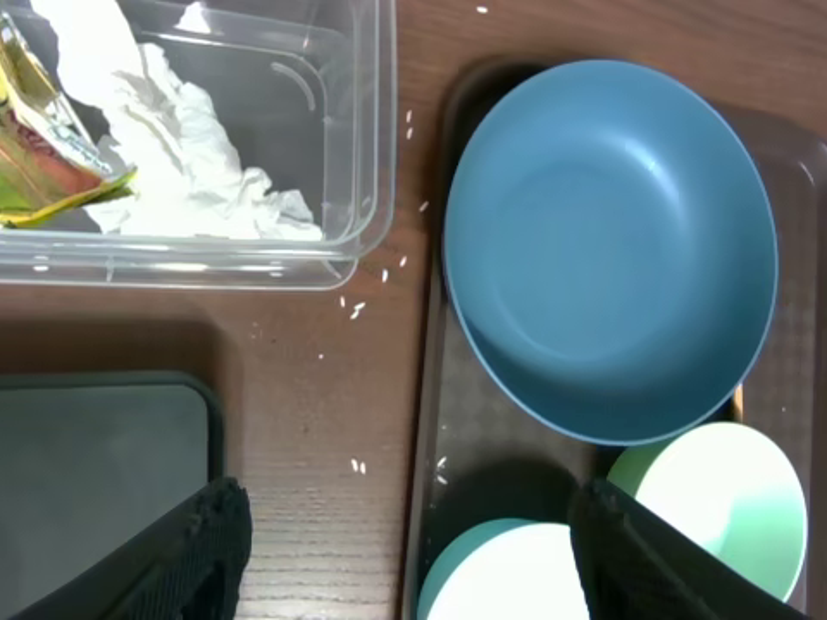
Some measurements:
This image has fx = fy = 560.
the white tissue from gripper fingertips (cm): 18
